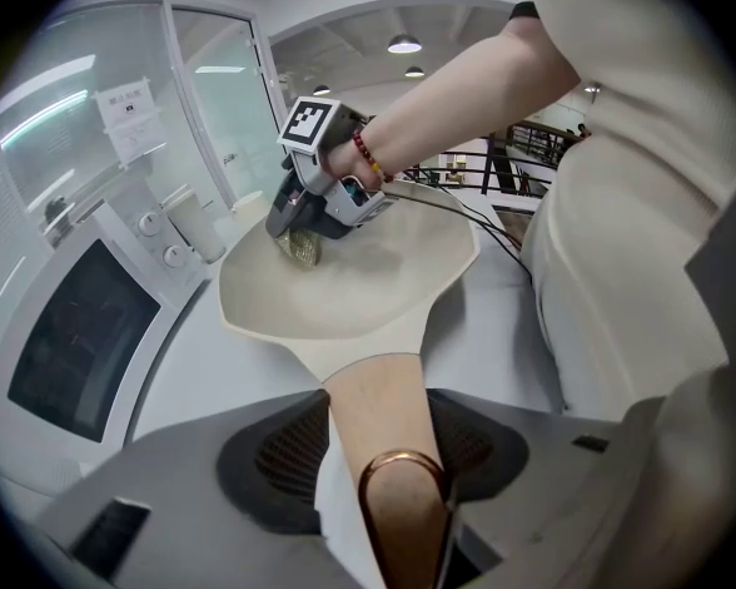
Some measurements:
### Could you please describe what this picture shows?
A gripper holds a cream-coloured pan by its wooden handle over a white surface, while a person uses a second hand-held gripper to press a scrunched, gold-coloured scrubber against the inside of the pan, with a white microwave to the left.

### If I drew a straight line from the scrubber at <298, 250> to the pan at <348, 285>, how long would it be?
0.102 m

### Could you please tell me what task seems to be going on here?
Scrubbing the inside of a pan

